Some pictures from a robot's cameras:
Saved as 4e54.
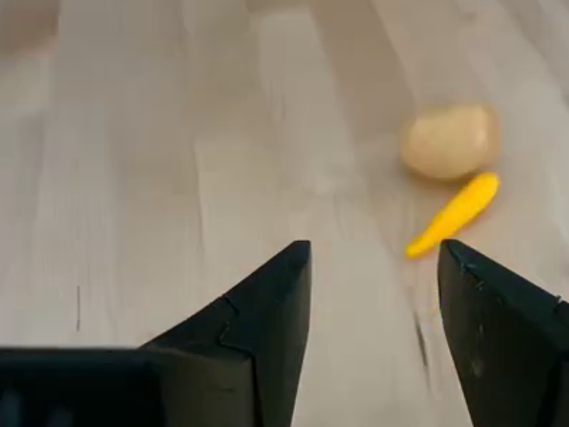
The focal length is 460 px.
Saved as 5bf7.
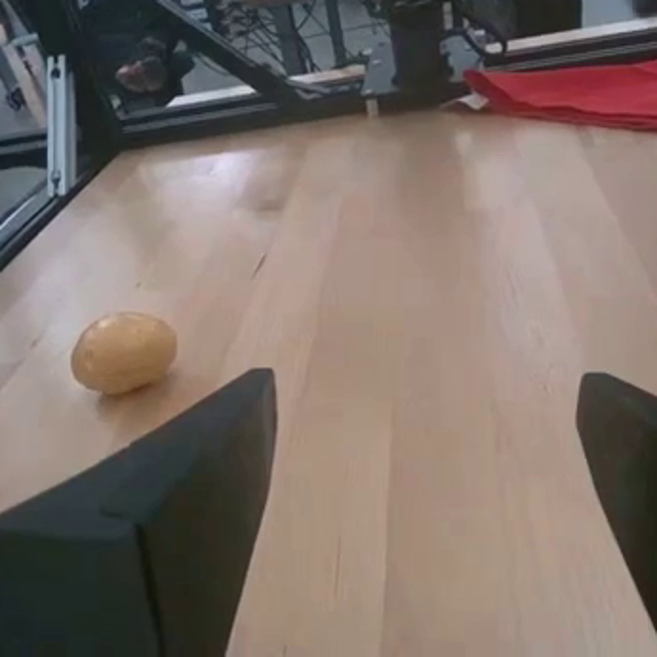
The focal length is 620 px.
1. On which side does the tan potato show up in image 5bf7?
left
